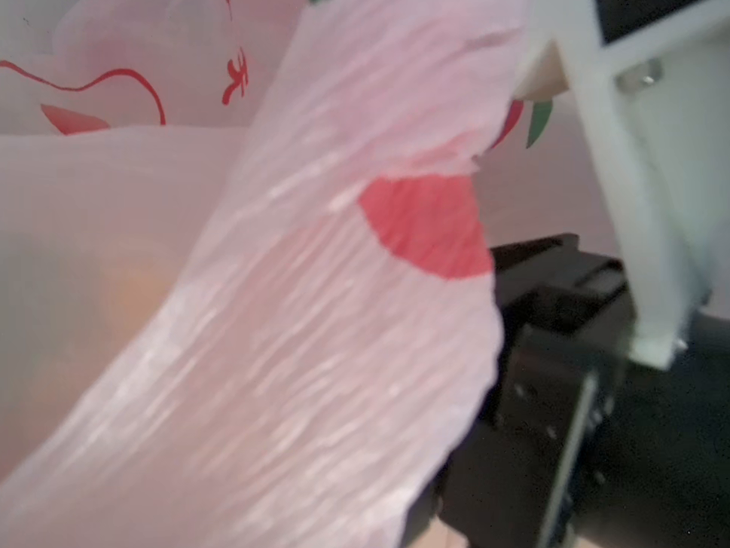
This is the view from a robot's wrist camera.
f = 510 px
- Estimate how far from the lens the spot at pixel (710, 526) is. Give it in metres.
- The spot at pixel (710, 526) sits about 0.106 metres away.
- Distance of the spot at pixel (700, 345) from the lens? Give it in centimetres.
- It's about 11.3 centimetres away.
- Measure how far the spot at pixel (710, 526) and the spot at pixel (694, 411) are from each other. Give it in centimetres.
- Estimated: 1.9 centimetres.
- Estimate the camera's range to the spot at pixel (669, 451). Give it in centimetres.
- 10.8 centimetres or so.
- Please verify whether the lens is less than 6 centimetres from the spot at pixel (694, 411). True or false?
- false
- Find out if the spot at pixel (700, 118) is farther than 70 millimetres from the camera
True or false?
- true
